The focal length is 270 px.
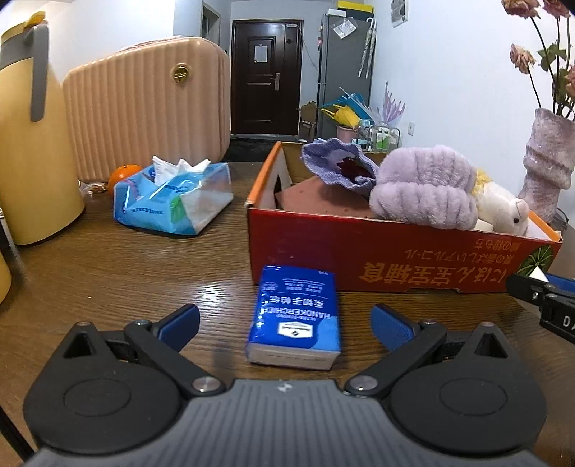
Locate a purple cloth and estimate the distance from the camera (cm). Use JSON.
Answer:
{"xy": [338, 165], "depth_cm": 24.6}

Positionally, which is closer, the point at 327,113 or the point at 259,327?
the point at 259,327

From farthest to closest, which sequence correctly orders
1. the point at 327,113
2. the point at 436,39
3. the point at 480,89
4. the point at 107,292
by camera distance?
the point at 327,113
the point at 436,39
the point at 480,89
the point at 107,292

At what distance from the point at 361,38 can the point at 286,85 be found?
201.1cm

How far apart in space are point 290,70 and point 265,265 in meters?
4.567

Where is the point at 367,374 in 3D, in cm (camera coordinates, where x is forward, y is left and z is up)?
(6.3, -2.2, -3.6)

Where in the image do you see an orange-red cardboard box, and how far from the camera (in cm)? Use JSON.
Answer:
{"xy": [395, 259], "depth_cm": 19.3}

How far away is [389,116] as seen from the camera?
1.942 m

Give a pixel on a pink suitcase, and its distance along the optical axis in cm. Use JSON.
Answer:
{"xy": [144, 108], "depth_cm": 32.9}

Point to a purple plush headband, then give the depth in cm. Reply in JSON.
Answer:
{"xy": [424, 187], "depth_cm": 16.3}

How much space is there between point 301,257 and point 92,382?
0.536 ft

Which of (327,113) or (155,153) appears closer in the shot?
(155,153)

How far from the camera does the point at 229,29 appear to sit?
3.301 metres

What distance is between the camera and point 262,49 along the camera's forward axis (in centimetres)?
360.2

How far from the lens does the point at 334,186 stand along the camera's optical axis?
260 mm

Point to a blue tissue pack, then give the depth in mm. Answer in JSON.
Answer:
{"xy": [173, 198], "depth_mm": 269}

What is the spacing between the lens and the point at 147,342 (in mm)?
76

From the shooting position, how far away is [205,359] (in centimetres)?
15.8

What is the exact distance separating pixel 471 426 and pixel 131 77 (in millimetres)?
474

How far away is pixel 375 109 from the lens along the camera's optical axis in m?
2.342

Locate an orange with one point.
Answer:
(124,174)

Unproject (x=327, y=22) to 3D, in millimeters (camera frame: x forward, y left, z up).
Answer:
(2087, -422, 2257)

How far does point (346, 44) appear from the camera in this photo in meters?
2.208
